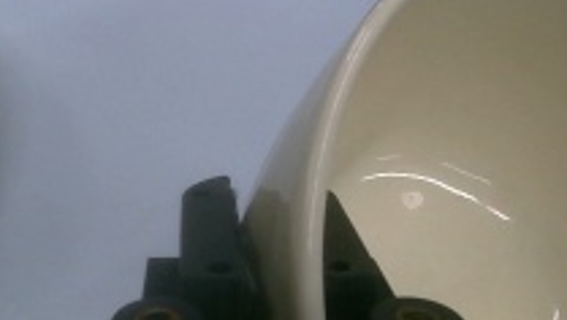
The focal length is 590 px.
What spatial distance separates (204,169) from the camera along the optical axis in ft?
0.867

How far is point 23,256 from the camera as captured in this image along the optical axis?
204 mm

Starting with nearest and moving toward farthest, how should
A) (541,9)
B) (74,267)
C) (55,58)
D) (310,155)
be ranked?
(310,155), (541,9), (74,267), (55,58)

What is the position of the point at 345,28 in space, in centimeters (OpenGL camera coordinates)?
(3.5, 7.8, -36.5)

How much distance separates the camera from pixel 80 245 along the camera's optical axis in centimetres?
21.7

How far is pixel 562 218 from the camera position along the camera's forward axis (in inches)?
5.47

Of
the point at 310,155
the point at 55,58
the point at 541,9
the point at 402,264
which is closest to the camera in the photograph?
the point at 310,155

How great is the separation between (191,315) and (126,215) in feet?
0.571

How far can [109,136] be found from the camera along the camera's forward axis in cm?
24.8

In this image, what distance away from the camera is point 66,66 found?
255 mm

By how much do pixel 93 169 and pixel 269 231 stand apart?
0.174 metres

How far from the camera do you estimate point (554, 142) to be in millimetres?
136

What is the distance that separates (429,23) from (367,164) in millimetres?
42

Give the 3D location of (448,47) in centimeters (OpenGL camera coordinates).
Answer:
(3.0, 2.1, -11.7)

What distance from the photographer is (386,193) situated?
0.470 feet

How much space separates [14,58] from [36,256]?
0.300 feet

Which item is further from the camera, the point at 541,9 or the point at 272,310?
the point at 541,9

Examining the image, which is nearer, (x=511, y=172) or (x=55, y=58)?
(x=511, y=172)

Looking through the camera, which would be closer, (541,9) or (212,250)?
(212,250)

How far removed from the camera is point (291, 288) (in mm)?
72

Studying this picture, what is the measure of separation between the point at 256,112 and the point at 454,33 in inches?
7.42

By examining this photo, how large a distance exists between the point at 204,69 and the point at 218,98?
0.71 inches

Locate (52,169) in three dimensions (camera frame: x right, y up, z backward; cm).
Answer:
(-9.3, -0.4, -22.7)
